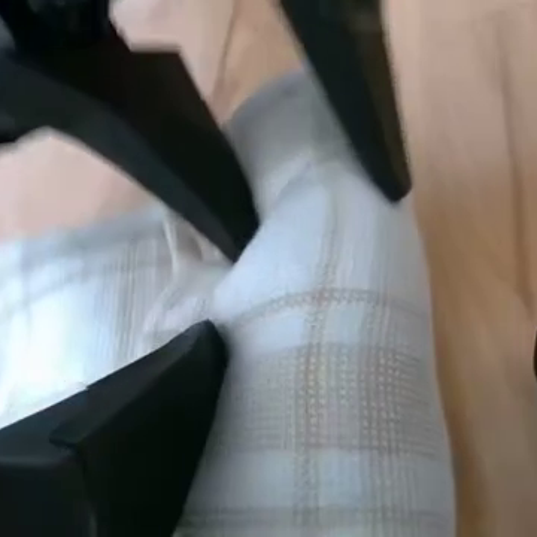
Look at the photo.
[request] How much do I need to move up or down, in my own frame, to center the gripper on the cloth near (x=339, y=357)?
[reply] up: 0.8cm
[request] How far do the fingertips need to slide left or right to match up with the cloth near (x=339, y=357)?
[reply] left: 0.9cm
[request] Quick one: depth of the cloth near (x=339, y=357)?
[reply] about 9.5cm
